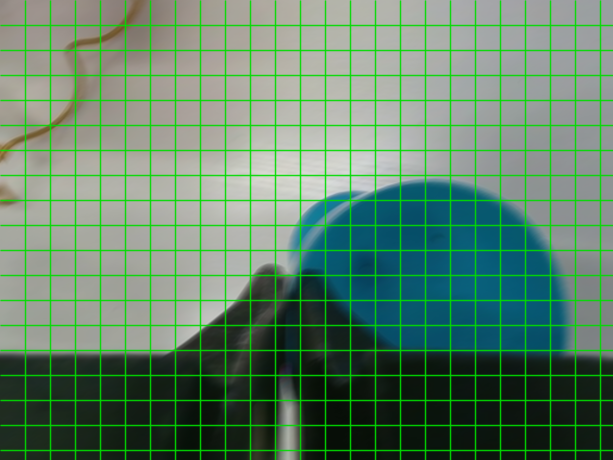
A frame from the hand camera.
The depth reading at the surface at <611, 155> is 323 mm.
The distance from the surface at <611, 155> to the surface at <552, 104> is 53 mm.
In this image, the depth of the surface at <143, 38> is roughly 409 mm.
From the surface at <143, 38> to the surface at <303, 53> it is 153 mm.
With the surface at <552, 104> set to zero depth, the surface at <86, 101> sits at 93 mm.
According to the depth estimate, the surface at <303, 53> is 375 mm from the camera.
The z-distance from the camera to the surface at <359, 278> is 195 mm.
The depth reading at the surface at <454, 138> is 348 mm.
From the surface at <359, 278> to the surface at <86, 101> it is 353 mm.
